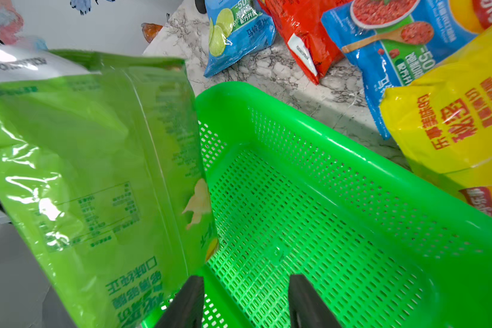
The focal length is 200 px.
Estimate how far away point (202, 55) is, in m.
0.438
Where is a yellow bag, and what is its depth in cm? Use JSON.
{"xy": [455, 118], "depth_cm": 16.6}
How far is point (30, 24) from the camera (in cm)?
42.4
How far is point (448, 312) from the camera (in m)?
0.188
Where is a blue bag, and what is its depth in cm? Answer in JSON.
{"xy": [242, 28], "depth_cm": 33.0}
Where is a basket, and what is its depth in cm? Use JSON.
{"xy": [415, 268], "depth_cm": 21.1}
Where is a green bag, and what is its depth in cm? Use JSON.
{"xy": [78, 131], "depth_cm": 11.6}
